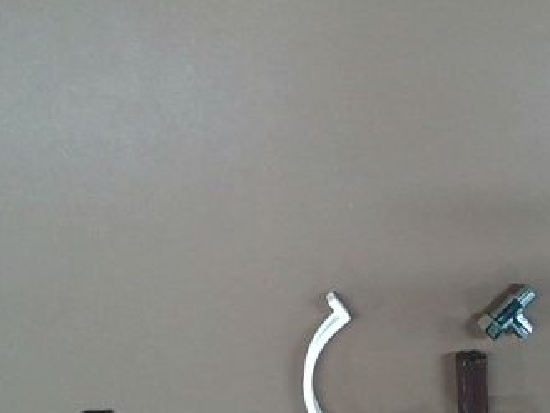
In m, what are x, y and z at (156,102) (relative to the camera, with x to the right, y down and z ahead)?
(-0.107, -0.095, 0.608)

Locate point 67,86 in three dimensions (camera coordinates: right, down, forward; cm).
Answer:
(-18.7, -11.0, 61.3)

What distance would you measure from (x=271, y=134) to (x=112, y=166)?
5.88 inches

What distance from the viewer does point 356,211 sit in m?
0.604

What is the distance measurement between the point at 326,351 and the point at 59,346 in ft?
0.831

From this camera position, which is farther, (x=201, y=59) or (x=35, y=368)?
(x=35, y=368)

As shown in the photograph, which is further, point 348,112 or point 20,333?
point 20,333

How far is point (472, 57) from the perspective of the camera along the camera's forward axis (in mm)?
583

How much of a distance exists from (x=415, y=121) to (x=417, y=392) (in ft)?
0.854

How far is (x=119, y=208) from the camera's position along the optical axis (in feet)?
2.035

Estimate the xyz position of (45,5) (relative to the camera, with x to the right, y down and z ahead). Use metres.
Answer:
(-0.205, -0.181, 0.607)

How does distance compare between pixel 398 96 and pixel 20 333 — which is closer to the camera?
pixel 398 96

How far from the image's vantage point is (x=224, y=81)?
60.2 centimetres

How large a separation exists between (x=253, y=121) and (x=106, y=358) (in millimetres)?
265

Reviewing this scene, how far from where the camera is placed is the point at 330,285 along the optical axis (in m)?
0.613

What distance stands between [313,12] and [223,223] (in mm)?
211

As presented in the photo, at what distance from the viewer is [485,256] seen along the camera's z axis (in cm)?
59.9

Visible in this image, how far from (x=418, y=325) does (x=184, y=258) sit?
23.1 centimetres

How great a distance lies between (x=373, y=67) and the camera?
23.25 inches

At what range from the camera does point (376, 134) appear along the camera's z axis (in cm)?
59.6

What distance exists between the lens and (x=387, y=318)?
612 mm
